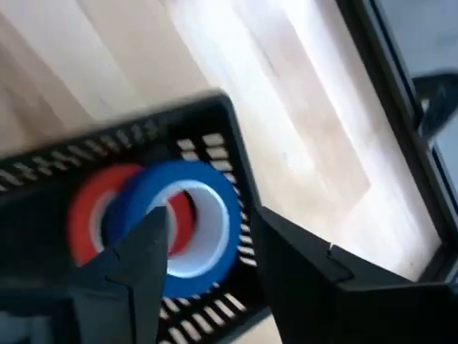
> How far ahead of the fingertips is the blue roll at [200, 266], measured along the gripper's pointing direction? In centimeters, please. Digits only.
2.2
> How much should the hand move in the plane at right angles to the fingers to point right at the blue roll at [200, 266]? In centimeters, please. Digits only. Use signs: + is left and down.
[0.4, 3.4]
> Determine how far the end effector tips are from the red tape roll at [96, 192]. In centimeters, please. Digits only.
6.4
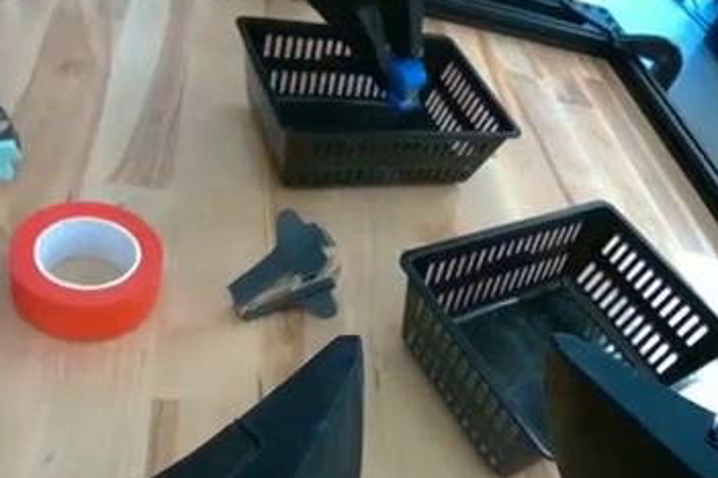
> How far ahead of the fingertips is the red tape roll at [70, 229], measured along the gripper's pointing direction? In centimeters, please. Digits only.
18.5
